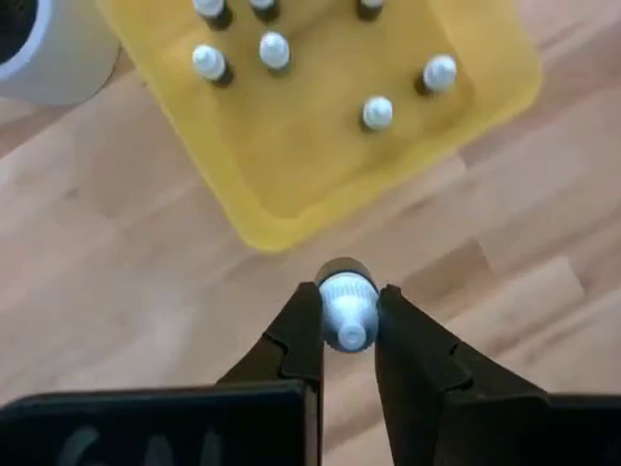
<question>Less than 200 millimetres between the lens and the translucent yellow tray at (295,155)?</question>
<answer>no</answer>
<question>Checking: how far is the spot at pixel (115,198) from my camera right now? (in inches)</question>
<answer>It's about 11.7 inches away.</answer>
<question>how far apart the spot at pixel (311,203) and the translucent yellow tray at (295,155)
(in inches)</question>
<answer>Around 1.4 inches, point to point.</answer>
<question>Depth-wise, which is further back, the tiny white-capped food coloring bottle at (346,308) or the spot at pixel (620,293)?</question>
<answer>Looks like the spot at pixel (620,293).</answer>
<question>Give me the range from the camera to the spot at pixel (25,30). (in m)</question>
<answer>Maybe 0.215 metres.</answer>
